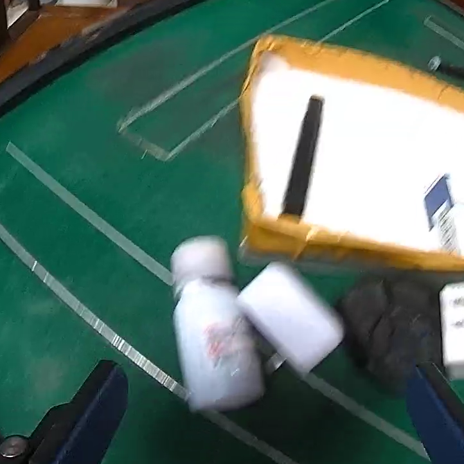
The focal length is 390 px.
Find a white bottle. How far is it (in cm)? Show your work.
Pixel: (220, 362)
Endpoints: (175, 331), (244, 317)
Size in the image = √((244 - 175)² + (331 - 317)²) = 70 px
Physical size ≈ 3.2 cm
Depth = focal length · physical size / size in the image = 390 · 3.2 / 70 = 17.8 cm
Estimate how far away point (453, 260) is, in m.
0.201
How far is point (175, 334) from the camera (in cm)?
19.8
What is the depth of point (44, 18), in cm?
68.9
